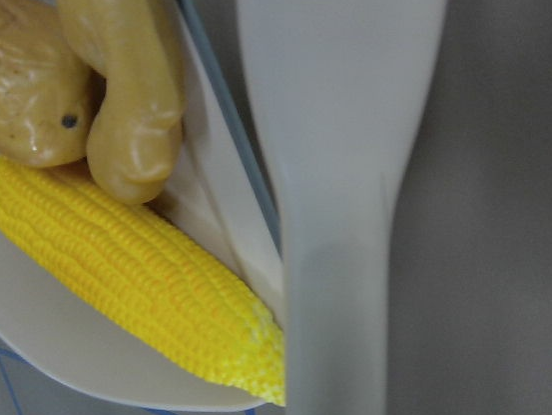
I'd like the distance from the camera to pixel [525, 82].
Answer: About 20.0cm.
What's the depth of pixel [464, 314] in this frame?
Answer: About 25.5cm.
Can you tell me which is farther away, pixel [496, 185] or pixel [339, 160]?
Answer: Pixel [496, 185].
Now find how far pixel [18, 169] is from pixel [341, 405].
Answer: About 19.4cm.
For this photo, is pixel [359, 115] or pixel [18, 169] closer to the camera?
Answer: Pixel [359, 115].
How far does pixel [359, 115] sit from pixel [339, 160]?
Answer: About 1.2cm.
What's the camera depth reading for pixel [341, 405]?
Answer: About 10.7cm.
